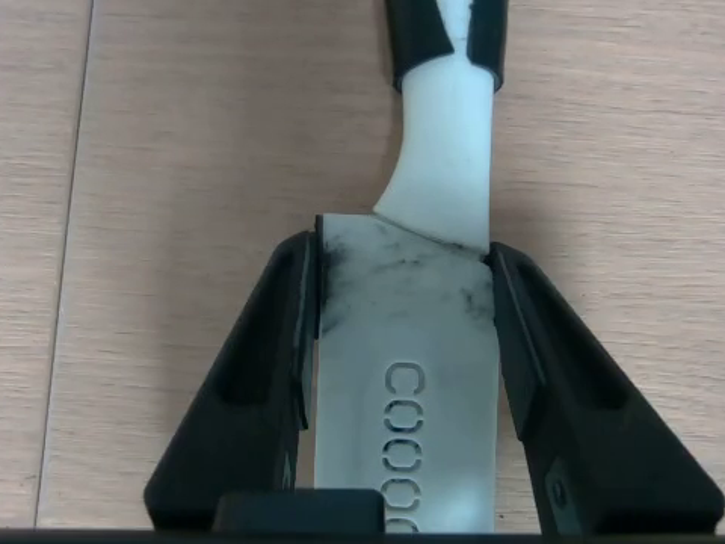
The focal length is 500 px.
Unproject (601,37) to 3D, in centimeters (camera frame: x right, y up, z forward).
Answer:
(8.1, 7.9, 16.4)

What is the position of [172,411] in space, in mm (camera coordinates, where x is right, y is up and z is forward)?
(-53, -39, 137)

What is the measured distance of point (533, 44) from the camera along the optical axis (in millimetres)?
162

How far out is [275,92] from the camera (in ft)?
0.50

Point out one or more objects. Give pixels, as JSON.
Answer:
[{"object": "blade", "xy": [405, 327]}]

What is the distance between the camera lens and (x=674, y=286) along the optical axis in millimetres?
153

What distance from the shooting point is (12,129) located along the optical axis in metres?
0.14

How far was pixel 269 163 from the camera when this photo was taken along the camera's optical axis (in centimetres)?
15.0

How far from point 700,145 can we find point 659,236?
3.5cm

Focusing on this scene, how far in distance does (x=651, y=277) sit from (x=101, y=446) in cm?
17.0

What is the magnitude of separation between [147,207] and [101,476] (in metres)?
0.08

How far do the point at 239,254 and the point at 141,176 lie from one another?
0.04 m

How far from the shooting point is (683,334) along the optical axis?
0.496 ft

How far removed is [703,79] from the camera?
0.16 meters

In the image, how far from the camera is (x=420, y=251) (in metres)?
0.13
